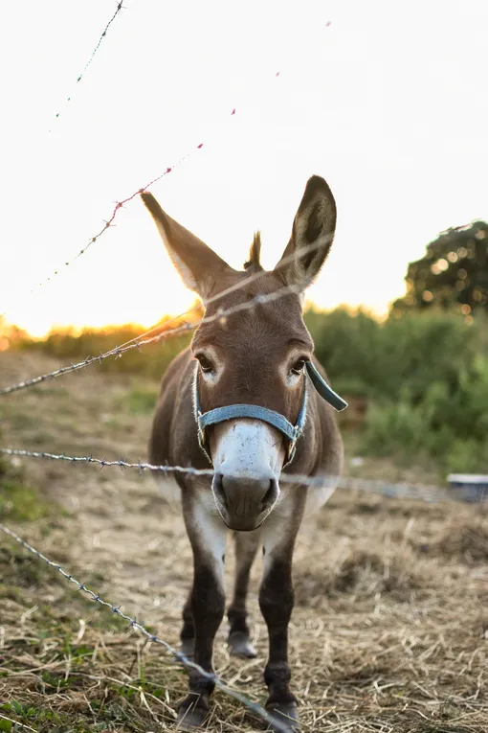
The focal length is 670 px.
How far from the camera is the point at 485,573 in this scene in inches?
197

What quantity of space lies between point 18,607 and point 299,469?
1936 millimetres

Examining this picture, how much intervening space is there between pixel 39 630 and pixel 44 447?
5023 millimetres

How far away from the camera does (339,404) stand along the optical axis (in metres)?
2.76

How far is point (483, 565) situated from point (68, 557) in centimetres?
315

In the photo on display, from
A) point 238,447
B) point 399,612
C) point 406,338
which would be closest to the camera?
point 238,447

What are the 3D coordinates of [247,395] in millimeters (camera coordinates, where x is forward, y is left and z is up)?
(2246, -11, -96)

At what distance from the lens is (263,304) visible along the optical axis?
2.51 meters

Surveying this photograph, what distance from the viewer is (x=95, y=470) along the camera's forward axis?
805 cm

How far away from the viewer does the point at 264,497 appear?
2.12 metres

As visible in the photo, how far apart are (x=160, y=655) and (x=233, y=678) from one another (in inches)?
16.8

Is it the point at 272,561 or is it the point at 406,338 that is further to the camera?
the point at 406,338

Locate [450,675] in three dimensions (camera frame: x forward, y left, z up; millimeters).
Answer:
(3264, -1000, -1494)

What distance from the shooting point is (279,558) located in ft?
9.52

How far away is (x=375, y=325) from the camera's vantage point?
12250 mm

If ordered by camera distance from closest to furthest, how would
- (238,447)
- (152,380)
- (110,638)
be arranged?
(238,447)
(110,638)
(152,380)

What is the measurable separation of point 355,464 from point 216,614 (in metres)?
6.15

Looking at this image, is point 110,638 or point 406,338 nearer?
point 110,638

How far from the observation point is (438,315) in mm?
11938

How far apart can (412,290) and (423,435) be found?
806 cm

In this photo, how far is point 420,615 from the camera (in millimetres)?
4262

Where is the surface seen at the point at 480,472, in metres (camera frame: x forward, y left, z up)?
(8.17, -2.88, -1.29)

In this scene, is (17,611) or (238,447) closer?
(238,447)
